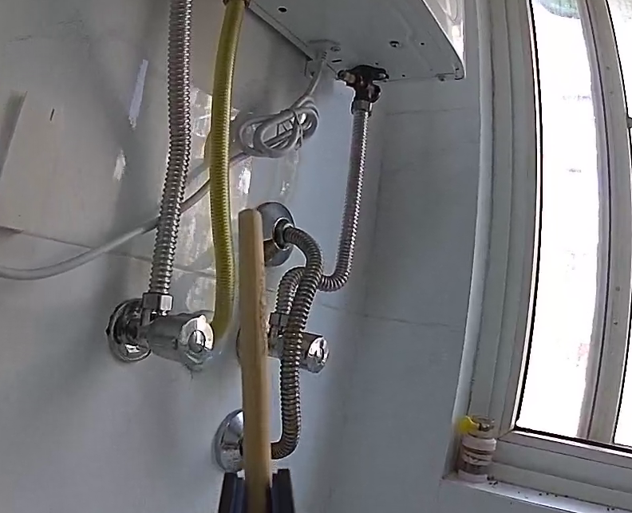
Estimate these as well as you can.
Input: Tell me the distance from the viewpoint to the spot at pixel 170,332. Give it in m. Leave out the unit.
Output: 0.322
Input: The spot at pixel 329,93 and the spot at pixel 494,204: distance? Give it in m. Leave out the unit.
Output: 0.272
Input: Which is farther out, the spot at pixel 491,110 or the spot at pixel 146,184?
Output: spot at pixel 491,110
